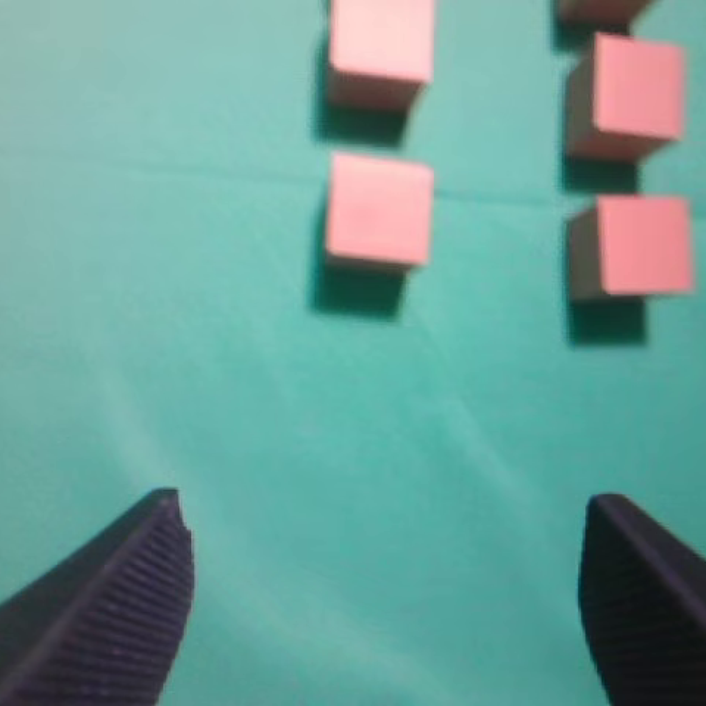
Tell me the width of the pink cube @ (627,84) in the real world. [cm]
approx. 3.9 centimeters
What's the depth of the pink cube @ (627,84) in this frame? [cm]
approx. 24.0 centimeters
